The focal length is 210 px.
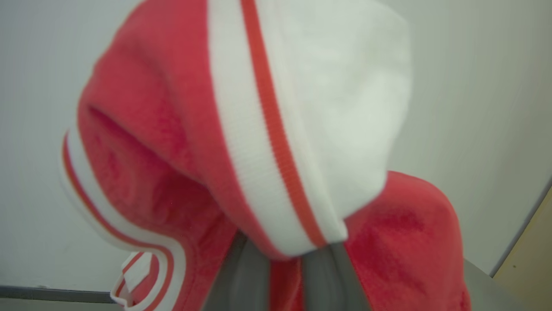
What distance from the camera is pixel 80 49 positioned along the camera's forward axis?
0.378m

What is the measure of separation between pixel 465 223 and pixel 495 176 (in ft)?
0.600

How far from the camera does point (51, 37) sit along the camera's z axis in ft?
1.187

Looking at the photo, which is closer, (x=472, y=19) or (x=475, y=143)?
(x=472, y=19)

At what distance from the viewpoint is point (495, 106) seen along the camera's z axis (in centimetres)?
55.7

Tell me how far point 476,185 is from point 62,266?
1.253 m

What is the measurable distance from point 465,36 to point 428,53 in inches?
3.92

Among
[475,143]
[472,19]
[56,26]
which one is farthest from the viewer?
[475,143]

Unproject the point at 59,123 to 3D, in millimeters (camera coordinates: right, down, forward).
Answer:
(-461, -63, 428)

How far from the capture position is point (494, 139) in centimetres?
60.8

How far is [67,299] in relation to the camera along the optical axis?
545 millimetres

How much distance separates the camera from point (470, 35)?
0.470 metres

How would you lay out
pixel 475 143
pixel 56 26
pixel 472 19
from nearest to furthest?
pixel 56 26, pixel 472 19, pixel 475 143

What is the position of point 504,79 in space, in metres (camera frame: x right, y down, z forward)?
(0.593, -0.193, 0.526)

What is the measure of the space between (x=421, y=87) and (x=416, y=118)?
0.250ft

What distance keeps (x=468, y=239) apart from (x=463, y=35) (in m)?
0.692

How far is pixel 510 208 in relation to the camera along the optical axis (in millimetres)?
737

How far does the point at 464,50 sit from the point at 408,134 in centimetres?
22.6

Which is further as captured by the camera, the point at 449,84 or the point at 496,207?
the point at 496,207

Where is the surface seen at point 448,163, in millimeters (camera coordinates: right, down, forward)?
(498, 28, 608)

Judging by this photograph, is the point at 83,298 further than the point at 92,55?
Yes

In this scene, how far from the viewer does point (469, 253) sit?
0.767 metres

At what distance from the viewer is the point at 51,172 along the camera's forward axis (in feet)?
1.512
